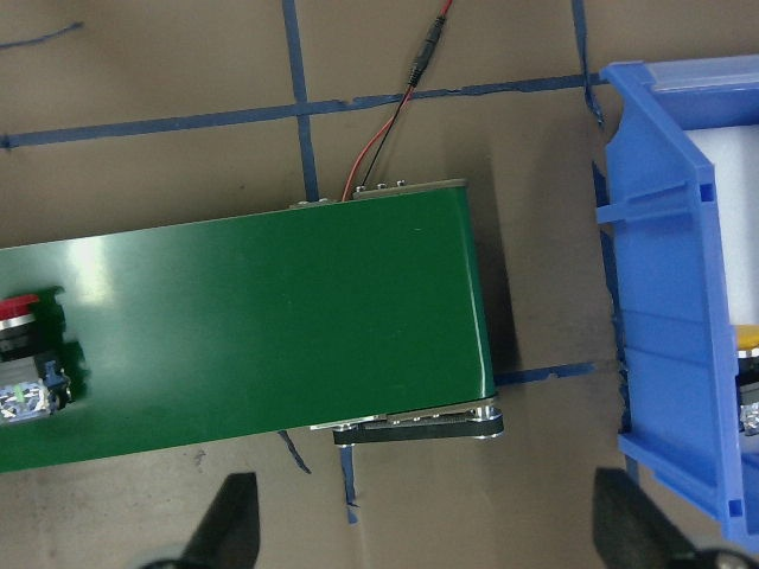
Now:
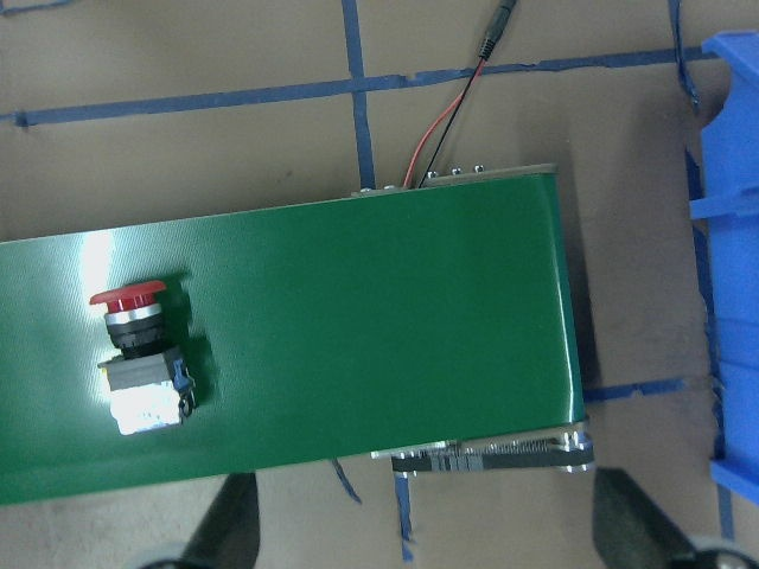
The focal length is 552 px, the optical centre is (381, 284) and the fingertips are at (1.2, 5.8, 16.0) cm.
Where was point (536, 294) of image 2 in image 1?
[450, 290]
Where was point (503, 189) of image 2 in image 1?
[420, 201]
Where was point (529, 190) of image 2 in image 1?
[444, 201]
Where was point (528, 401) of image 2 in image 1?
[444, 380]
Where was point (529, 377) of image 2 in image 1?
[446, 360]
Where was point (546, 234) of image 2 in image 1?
[459, 239]
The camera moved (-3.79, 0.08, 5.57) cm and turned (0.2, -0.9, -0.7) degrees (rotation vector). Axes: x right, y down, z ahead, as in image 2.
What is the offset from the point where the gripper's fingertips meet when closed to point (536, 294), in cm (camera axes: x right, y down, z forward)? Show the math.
In image 1: (450, 290)
Lens distortion: small
Corrected for the turn = (450, 290) rotated by (-0.2, 0.9, 0.7) degrees = (459, 293)
Shift in x = 459 − 536 = -77 px
Pixels from centre = 459 − 381 = 78 px
Depth = (focal length × move right − pixels from centre × move ahead) / shift = (552 × (-3.79) − 78 × 5.57) / (-77) = (-2092.08 − 434.46) / (-77) = -2526.54 / (-77) = 32.8 cm
Right of the camera = (x − centre x) × depth / focal length = (536 − 381) × 32.8 / 552 = 9.2 cm
Down from the camera = (y − centre y) × depth / focal length = (294 − 284) × 32.8 / 552 = 0.6 cm
Offset = (right, down, depth) − fingertips = (9.2, 0.6, 32.8) − (1.2, 5.8, 16.0) = (8.0, -5.2, 16.8) cm
Between the fingers? no
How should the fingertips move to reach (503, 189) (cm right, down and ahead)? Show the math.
In image 1: (420, 201)
Lens distortion: small
Corrected for the turn = (420, 201) rotated by (-0.2, 0.9, 0.7) degrees = (430, 203)
Shift in x = 430 − 503 = -73 px
Pixels from centre = 430 − 381 = 49 px
Depth = (focal length × move right − pixels from centre × move ahead) / shift = (552 × (-3.79) − 49 × 5.57) / (-73) = (-2092.08 − 272.93) / (-73) = -2365.01 / (-73) = 32.4 cm
Right of the camera = (x − centre x) × depth / focal length = (503 − 381) × 32.4 / 552 = 7.2 cm
Down from the camera = (y − centre y) × depth / focal length = (189 − 284) × 32.4 / 552 = -5.6 cm
Offset = (right, down, depth) − fingertips = (7.2, -5.6, 32.4) − (1.2, 5.8, 16.0) = (6.0, -11.4, 16.4) cm
Between the fingers? no
